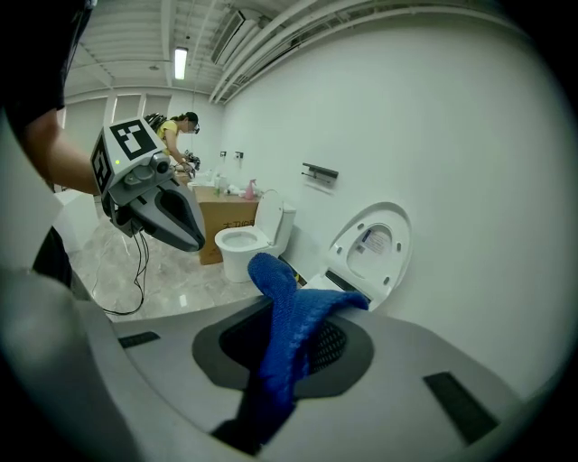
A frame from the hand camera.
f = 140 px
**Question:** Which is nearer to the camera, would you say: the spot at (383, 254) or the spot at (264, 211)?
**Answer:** the spot at (383, 254)

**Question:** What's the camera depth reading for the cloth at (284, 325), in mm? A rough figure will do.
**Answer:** 78 millimetres

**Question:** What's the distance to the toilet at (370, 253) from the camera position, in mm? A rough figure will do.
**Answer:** 724 millimetres

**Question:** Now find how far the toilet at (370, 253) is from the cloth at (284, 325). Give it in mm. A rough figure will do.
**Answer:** 814 millimetres

